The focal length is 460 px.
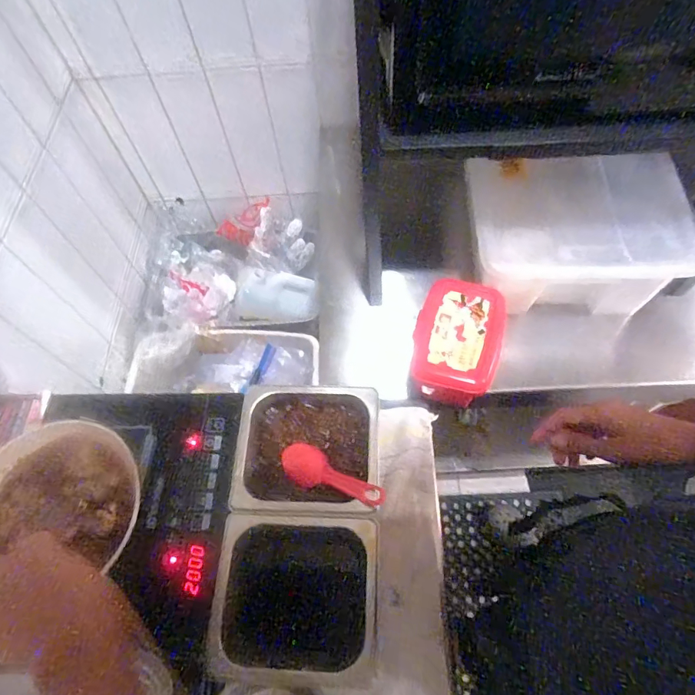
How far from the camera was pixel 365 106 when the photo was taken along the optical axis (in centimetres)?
47.9

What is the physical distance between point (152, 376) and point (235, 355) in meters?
0.17

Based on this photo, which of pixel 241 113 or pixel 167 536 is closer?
pixel 167 536

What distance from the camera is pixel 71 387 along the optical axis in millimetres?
813

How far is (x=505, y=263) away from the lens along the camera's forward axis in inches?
23.43

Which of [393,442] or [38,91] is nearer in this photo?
[393,442]

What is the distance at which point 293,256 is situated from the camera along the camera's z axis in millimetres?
1098

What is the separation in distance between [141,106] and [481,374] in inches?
33.26

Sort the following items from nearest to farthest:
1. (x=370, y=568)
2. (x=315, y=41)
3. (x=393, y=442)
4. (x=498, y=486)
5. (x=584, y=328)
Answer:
(x=370, y=568)
(x=393, y=442)
(x=584, y=328)
(x=315, y=41)
(x=498, y=486)

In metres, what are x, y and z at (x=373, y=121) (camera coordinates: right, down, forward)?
(0.027, -0.237, 0.489)

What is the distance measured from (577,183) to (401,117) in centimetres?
31.0

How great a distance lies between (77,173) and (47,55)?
0.19 metres

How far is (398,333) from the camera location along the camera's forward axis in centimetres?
73.2

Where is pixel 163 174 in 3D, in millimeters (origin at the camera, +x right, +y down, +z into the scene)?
(-417, -391, 1059)

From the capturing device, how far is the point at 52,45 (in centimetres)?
80.0

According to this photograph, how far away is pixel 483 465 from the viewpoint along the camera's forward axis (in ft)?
4.02

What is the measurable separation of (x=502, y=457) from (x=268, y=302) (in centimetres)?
72.6

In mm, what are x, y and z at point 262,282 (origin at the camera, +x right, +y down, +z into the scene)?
(-196, -148, 1073)

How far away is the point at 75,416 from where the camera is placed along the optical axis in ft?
1.84

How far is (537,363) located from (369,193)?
0.35 metres

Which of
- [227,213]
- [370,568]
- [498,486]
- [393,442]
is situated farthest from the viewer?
[498,486]

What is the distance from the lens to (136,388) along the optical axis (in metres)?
0.95

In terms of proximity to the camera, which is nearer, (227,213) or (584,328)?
(584,328)
